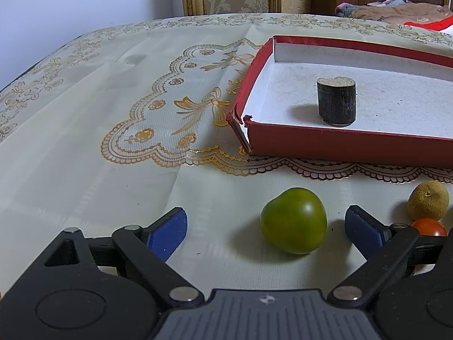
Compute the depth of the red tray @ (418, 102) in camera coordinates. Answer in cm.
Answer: 26.6 cm.
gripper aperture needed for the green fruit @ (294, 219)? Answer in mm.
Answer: 33 mm.
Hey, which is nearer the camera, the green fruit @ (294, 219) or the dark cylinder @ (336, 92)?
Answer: The green fruit.
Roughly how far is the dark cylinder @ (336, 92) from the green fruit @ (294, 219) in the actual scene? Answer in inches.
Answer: 5.0 in.
